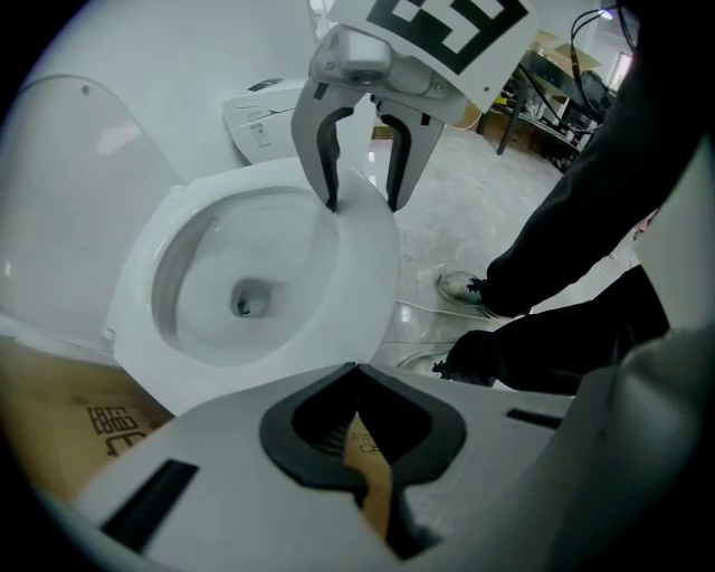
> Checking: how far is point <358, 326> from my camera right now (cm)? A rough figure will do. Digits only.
13
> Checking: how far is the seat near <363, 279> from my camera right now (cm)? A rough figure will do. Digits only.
14
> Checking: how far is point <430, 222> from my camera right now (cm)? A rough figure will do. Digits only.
66
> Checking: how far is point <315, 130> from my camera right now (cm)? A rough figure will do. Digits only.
9
